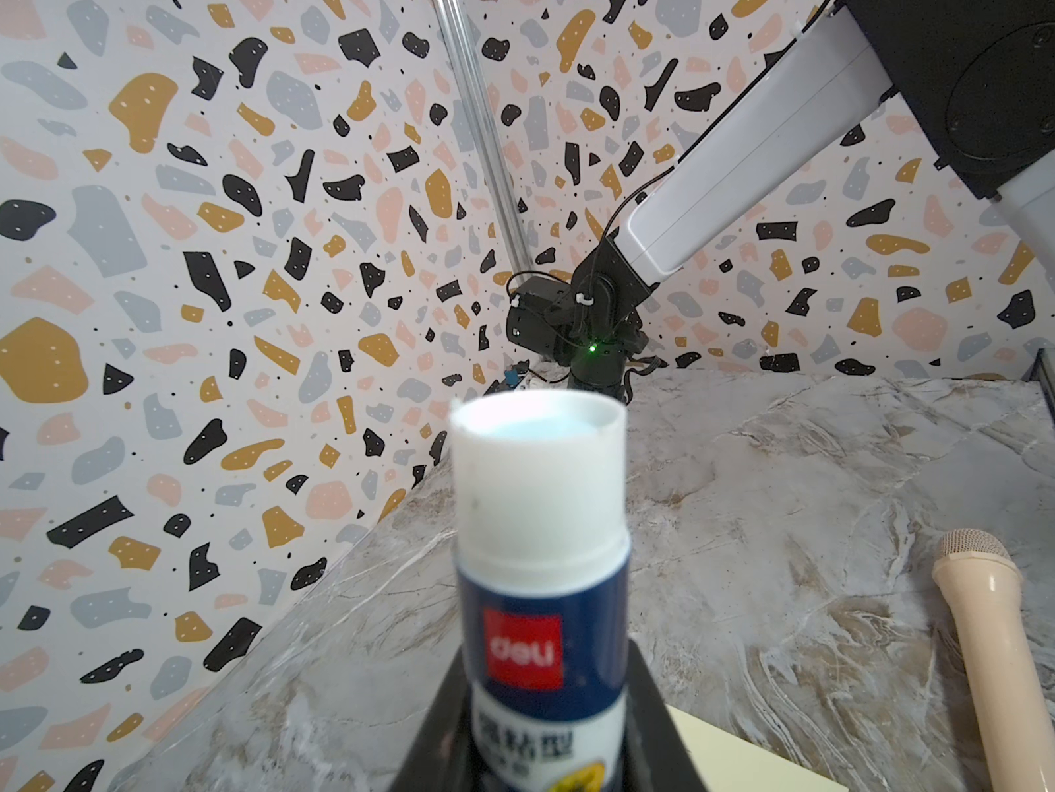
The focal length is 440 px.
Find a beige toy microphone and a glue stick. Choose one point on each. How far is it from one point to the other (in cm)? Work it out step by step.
Beige toy microphone: pixel (974, 570), depth ≈ 31.9 cm
Glue stick: pixel (539, 713), depth ≈ 5.9 cm
Gap across the image ≈ 31.3 cm
Depth gap = 31.9 − 5.9 = 26.0 cm
Distance = √(gap across the image² + depth gap²) = √(31.3² + 26.0²) = 40.7 cm
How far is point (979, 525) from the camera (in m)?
0.391
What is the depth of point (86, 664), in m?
0.413
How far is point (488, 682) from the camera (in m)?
0.061
